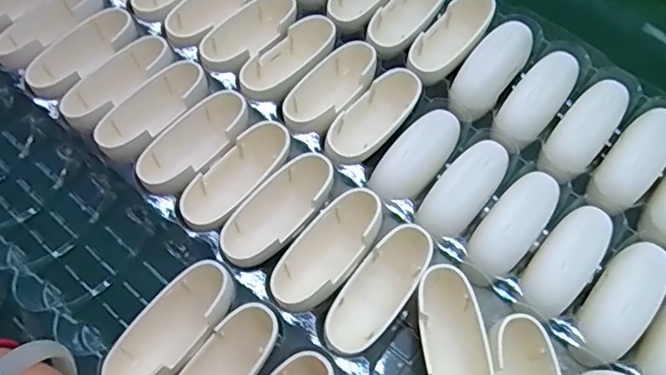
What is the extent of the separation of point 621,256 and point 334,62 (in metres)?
0.186

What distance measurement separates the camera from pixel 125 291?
0.929ft

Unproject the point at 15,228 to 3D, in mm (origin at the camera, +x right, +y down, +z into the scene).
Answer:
(-169, 22, 296)

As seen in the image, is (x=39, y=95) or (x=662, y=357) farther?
(x=39, y=95)

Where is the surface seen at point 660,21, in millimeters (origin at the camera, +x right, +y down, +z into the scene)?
(238, -121, 403)

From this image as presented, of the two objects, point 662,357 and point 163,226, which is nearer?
point 662,357

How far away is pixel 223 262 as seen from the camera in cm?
26.2

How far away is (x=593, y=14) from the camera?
0.425 meters

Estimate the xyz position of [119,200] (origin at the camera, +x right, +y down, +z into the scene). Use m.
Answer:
(-0.118, 0.007, 0.306)

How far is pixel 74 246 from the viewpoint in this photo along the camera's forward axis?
292 mm

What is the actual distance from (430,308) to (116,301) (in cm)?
15.7

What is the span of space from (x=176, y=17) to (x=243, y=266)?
170 millimetres

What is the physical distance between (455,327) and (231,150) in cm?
14.4

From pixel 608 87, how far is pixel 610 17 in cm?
13.9

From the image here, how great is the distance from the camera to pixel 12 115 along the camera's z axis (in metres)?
0.328

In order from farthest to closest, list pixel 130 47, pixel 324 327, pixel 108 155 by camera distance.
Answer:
pixel 130 47, pixel 108 155, pixel 324 327

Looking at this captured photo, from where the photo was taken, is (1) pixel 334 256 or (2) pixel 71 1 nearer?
(1) pixel 334 256

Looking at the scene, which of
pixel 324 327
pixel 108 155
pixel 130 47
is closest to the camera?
pixel 324 327

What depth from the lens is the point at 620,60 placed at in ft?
1.399

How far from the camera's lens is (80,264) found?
288 mm

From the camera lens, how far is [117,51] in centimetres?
32.2

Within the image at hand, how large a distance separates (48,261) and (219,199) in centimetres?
9.3

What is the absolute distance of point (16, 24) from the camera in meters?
0.330
